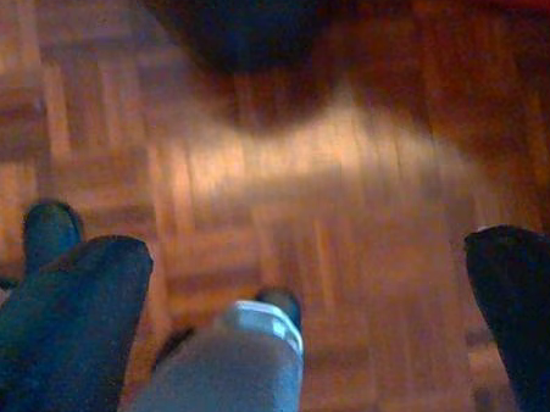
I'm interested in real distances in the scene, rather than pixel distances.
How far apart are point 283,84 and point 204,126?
114 mm

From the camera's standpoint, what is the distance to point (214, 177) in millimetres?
636

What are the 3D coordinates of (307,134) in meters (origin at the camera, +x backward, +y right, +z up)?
(-0.629, 0.042, 0.090)

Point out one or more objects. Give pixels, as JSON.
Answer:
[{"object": "bin", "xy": [242, 6]}]

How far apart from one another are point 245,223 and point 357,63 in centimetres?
25.0

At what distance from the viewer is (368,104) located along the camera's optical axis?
0.62m

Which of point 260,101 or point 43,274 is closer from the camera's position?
point 43,274

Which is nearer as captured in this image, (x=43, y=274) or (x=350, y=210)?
(x=43, y=274)

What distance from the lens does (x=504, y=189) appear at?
24.43 inches

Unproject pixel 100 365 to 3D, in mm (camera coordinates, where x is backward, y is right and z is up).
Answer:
(-80, -28, -26)

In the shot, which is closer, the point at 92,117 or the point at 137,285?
the point at 137,285

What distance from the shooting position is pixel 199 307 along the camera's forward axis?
0.63 m

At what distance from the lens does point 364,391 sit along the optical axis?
2.051 ft

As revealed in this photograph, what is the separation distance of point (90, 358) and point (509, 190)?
640 millimetres

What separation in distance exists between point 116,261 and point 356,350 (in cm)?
58.0

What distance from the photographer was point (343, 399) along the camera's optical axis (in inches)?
24.66

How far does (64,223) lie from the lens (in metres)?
0.62

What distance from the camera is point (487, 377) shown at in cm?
61.6
